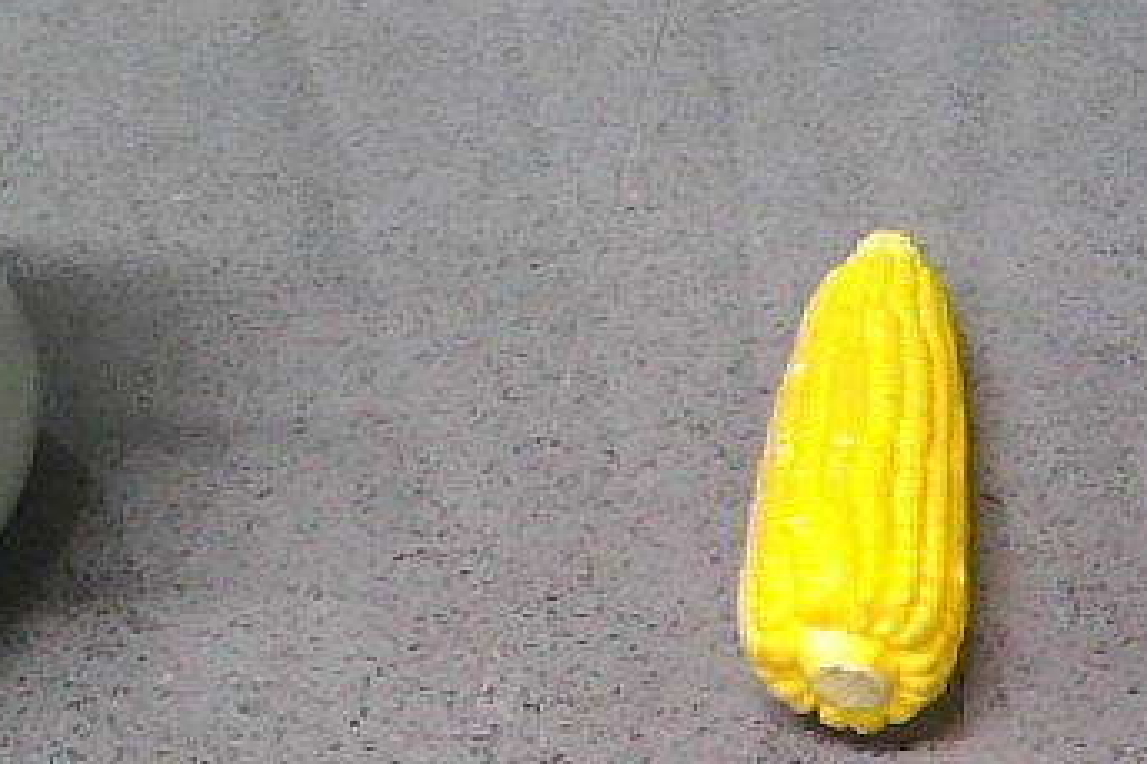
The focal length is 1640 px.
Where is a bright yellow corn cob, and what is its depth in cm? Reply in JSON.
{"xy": [851, 595], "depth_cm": 34.9}
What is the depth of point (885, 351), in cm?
41.0
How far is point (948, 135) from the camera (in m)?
0.575
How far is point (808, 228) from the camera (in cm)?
53.8
